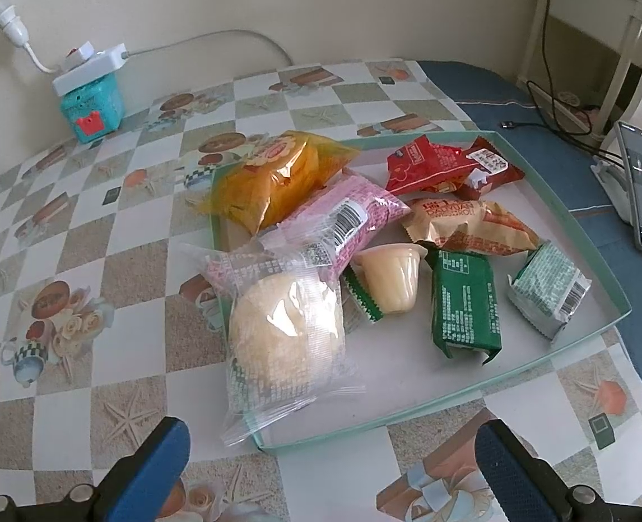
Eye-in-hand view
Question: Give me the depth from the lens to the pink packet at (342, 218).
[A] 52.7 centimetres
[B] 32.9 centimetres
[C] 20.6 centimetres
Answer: C

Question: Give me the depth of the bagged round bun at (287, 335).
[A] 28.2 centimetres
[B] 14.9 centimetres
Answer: B

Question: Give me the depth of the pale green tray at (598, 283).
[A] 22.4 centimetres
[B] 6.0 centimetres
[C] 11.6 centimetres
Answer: A

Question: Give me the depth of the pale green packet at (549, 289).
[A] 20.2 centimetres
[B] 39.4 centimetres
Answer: A

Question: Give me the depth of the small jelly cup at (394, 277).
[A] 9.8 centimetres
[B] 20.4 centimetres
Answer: B

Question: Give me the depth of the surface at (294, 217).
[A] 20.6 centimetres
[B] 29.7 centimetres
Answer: A

